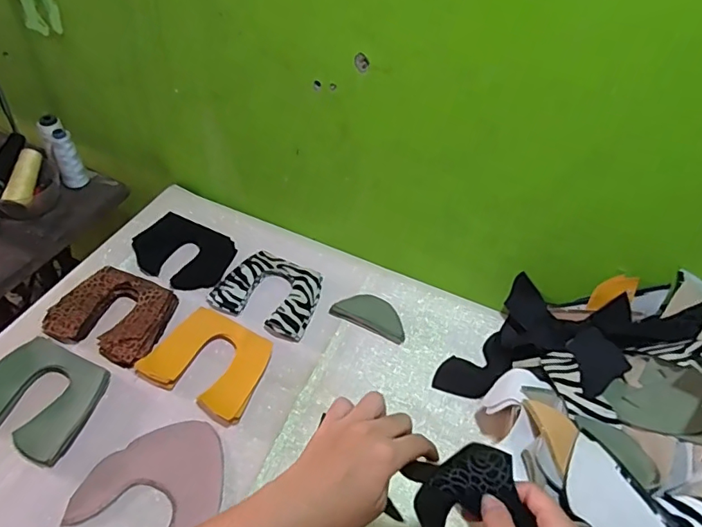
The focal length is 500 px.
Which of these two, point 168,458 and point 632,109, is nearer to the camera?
point 632,109

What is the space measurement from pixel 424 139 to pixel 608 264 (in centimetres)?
29.1

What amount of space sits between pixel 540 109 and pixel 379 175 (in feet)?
0.79

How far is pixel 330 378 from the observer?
0.69 metres

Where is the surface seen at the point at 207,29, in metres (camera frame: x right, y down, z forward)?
(-0.209, -0.341, 0.706)

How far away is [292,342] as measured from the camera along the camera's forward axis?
2.405 feet

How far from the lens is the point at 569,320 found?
0.71 m

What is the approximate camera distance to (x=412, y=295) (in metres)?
0.82

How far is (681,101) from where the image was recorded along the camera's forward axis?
51.8 cm

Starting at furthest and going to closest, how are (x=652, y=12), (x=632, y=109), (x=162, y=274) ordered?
(x=162, y=274) → (x=632, y=109) → (x=652, y=12)

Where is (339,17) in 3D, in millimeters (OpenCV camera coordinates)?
(-15, -301, 602)

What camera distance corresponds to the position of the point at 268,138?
0.77 meters

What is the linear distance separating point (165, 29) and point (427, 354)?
63.4 centimetres

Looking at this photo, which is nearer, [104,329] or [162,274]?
[104,329]

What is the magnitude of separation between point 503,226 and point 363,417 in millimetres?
410

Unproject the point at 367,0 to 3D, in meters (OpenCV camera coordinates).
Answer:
(0.018, -0.306, 0.574)

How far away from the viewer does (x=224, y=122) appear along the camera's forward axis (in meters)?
0.80

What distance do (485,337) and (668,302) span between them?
236mm

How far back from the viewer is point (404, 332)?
2.482ft

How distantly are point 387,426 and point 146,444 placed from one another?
1.212 feet

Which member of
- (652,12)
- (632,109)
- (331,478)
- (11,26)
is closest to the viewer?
(331,478)

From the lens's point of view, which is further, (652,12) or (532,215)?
(532,215)

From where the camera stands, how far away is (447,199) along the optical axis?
72.8cm
